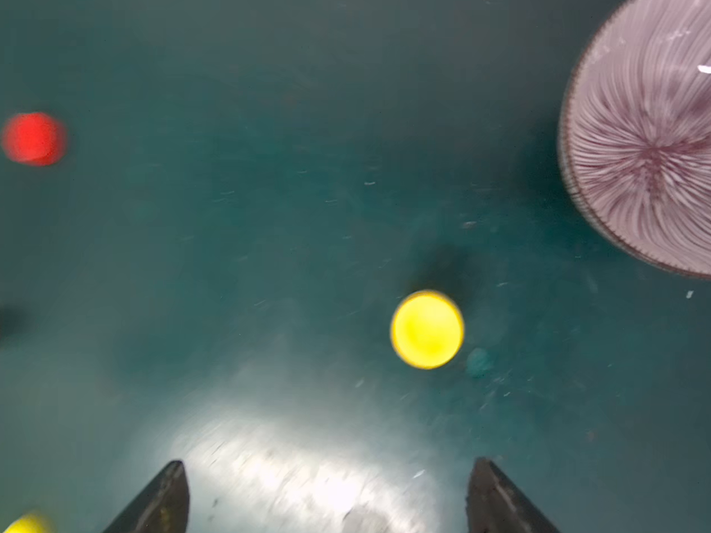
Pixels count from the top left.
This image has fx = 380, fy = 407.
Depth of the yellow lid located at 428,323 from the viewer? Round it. ~18 centimeters
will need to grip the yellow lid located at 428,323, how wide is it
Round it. ~3 centimeters
